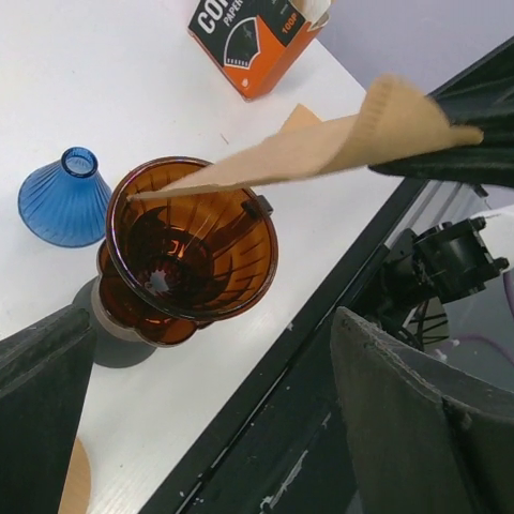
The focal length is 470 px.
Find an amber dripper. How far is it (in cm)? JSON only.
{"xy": [189, 251], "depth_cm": 33.1}
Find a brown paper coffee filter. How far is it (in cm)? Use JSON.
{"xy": [399, 127], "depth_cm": 12.8}
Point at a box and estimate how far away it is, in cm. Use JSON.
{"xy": [254, 34], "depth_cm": 57.3}
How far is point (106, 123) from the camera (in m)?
0.52
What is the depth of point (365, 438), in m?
0.11
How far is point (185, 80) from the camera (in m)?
0.60
